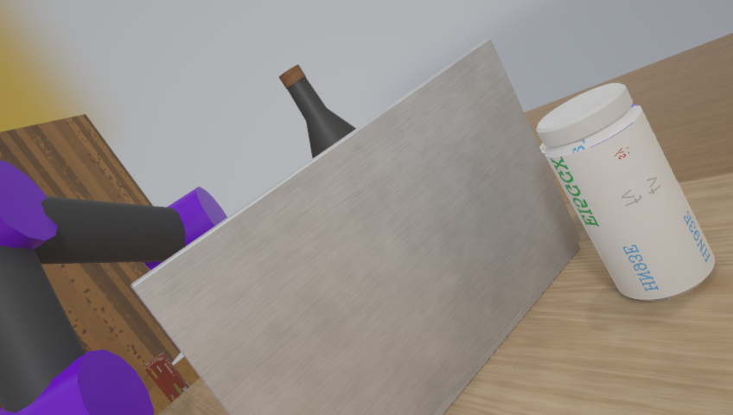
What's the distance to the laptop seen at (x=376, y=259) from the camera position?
35.7cm
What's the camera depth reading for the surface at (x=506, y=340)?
42.4cm
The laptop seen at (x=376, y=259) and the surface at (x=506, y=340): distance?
14.7cm
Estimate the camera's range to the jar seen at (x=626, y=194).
33.3cm
